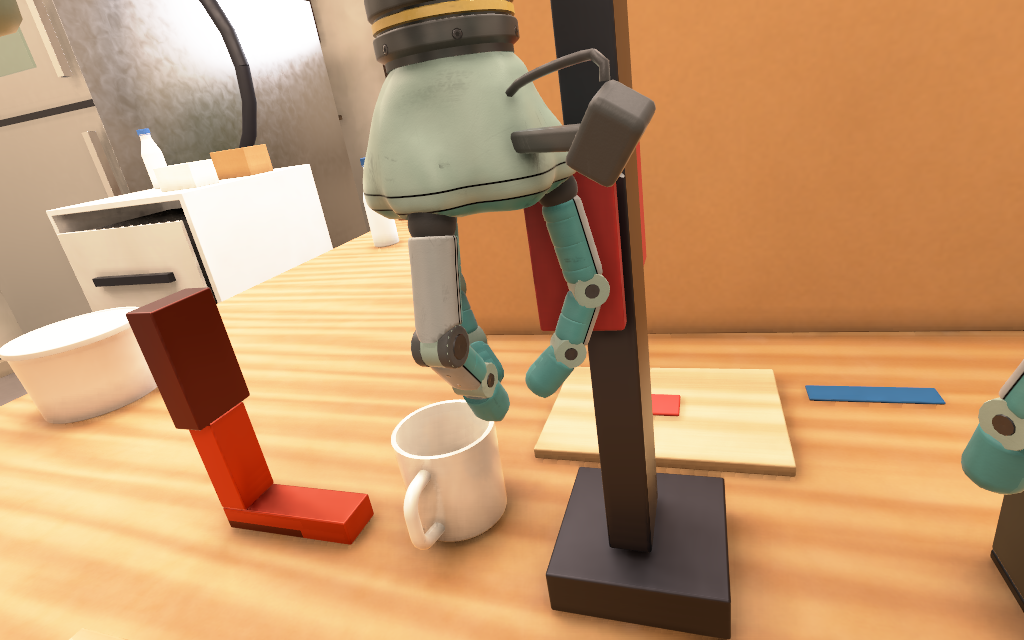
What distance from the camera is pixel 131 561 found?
0.502 m

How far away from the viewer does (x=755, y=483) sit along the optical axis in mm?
475

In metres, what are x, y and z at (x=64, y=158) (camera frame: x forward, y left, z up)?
(2.613, 2.163, 0.781)

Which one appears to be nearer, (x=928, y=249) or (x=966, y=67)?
(x=966, y=67)

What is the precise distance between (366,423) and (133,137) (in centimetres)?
271.0

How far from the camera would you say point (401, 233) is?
1.791 m

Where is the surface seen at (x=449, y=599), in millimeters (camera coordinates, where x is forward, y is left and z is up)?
(410, 47, -212)

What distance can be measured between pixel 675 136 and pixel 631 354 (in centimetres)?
45.2

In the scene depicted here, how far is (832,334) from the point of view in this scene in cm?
70.5

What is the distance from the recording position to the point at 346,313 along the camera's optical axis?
109.1cm

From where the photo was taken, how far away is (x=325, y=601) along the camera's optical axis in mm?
425

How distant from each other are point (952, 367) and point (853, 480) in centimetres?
25.0

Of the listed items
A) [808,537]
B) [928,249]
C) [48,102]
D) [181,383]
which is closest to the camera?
[808,537]

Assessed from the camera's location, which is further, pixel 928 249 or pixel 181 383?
pixel 928 249

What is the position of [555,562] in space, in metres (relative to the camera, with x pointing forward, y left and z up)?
(0.383, -0.031, -0.172)

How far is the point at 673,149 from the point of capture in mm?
681

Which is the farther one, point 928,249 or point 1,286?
point 1,286

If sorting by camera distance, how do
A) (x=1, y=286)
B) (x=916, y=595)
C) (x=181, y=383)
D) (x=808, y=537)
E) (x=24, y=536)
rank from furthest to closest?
(x=1, y=286) > (x=24, y=536) > (x=181, y=383) > (x=808, y=537) > (x=916, y=595)

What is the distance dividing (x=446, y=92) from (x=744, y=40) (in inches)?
21.82

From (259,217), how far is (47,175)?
5.388ft

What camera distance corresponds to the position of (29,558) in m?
0.528

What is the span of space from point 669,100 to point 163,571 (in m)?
0.727

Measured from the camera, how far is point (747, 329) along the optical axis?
74.2cm
